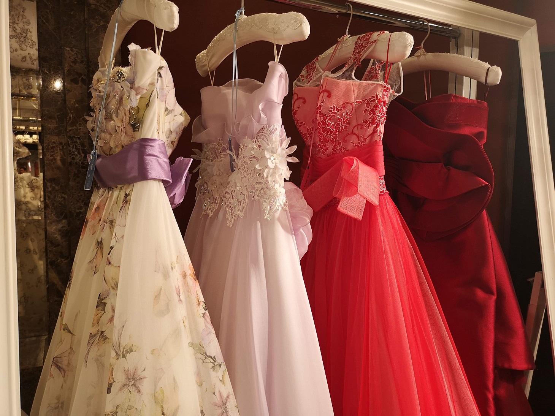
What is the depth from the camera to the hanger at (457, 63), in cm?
111.3
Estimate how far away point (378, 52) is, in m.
0.979
